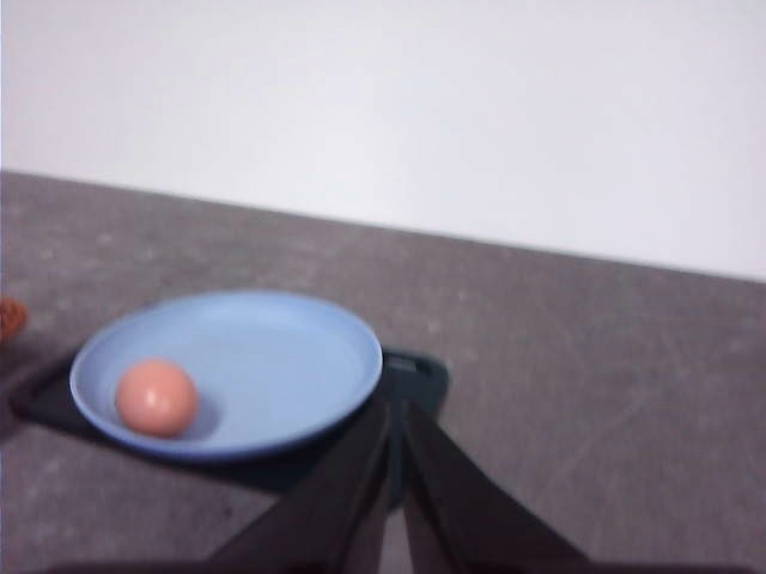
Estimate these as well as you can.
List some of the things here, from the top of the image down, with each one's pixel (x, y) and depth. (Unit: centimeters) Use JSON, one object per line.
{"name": "orange-brown object", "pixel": [13, 316], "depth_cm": 34.1}
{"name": "blue plate", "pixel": [271, 371], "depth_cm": 39.7}
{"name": "orange-brown object", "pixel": [154, 397], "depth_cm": 30.7}
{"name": "black tray", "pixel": [44, 398], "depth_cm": 35.5}

